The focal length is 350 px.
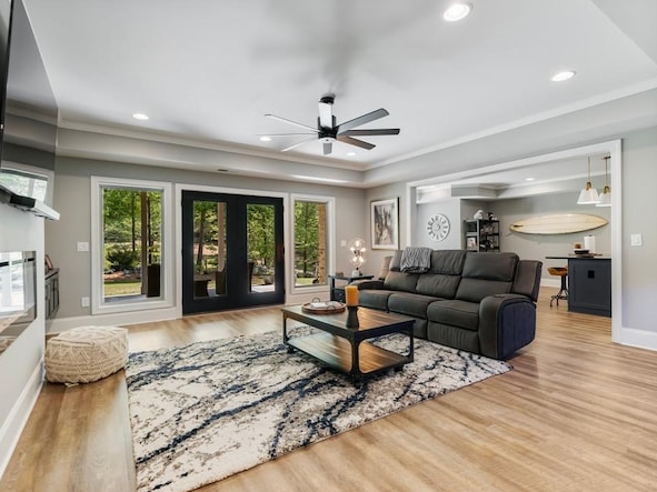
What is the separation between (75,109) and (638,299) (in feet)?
21.6

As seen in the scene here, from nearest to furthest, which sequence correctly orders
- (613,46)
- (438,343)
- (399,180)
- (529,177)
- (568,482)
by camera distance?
(568,482) → (613,46) → (438,343) → (399,180) → (529,177)

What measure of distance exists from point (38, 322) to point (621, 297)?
5.87 metres

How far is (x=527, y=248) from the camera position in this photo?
9693mm

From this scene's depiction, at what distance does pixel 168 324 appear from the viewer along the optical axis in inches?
195

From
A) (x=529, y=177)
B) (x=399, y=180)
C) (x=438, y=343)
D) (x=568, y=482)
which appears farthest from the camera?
(x=529, y=177)

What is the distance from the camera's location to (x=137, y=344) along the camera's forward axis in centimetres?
396

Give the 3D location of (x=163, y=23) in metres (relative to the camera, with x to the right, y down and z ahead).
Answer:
(-1.13, -1.52, 2.36)

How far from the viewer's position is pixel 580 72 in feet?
10.4

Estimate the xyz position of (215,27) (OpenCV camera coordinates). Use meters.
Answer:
(-0.79, -1.52, 2.41)

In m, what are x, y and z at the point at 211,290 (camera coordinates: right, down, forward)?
(-1.98, 0.76, 5.81)

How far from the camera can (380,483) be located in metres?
1.66

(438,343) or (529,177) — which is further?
(529,177)

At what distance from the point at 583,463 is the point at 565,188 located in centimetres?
831

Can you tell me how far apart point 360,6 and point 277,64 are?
0.96 m

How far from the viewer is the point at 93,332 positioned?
3064mm

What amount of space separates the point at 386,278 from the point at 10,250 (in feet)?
14.1

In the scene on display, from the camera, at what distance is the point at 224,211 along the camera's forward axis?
19.3ft

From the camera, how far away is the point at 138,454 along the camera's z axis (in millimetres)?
1856

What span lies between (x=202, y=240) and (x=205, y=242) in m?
0.05

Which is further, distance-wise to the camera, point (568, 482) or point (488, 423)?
point (488, 423)

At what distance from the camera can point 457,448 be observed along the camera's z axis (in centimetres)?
196
